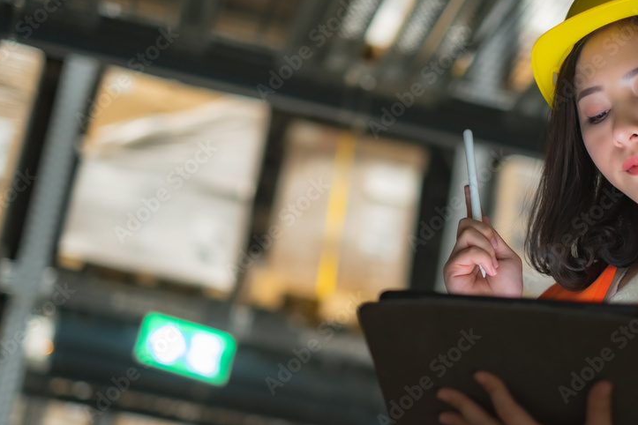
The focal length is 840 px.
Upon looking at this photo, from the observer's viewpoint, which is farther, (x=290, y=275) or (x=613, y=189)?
(x=290, y=275)

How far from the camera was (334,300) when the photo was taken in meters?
7.66

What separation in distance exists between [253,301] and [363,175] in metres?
1.57

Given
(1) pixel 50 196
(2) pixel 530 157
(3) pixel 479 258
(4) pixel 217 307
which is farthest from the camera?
(4) pixel 217 307

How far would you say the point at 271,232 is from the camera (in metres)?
7.68

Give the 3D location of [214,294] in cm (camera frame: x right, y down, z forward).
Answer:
(-92, 73, 749)

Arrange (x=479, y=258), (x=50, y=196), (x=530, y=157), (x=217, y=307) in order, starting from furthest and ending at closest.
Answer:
1. (x=217, y=307)
2. (x=50, y=196)
3. (x=530, y=157)
4. (x=479, y=258)

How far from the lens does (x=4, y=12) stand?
9.92ft

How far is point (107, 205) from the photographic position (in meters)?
7.34

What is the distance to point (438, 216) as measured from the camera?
7.88 metres

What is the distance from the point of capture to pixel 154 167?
7318 millimetres

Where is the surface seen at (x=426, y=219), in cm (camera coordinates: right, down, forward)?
(103, 6, 801)

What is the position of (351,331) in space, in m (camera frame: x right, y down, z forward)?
(0.30, 1.09, 7.63)

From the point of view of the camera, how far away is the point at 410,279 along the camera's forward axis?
25.5 feet

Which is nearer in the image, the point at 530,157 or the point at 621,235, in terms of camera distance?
the point at 621,235

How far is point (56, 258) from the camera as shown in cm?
733

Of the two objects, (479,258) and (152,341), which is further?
(152,341)

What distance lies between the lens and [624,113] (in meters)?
1.42

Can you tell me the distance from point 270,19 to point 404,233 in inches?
170

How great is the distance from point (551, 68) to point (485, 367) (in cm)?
91

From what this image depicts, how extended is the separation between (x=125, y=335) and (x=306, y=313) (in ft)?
5.60

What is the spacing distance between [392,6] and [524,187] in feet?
12.1

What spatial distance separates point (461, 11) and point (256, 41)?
37.3 inches
